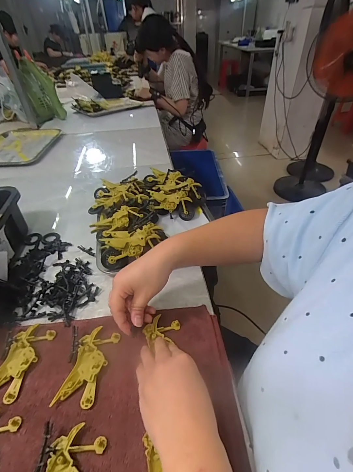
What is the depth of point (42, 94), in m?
1.144
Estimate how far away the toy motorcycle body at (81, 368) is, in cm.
33.8
